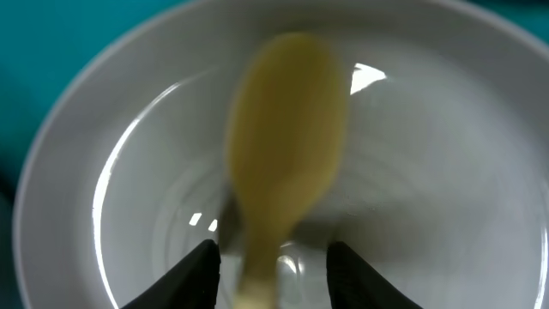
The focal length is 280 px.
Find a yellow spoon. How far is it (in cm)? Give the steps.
Pixel: (288, 117)
Edge pixels: (229, 167), (334, 177)
Size in the image = sqrt((334 - 229)**2 + (177 - 167)**2) = 105 px
True size ~ 3.5 cm
Distance = focal length * true size / size in the image = 280 * 3.5 / 105 = 9.3 cm
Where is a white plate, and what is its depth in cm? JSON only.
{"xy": [433, 205], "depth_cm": 9.4}
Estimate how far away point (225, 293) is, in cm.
10.3
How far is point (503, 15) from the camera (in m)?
0.08
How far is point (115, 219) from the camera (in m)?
0.10
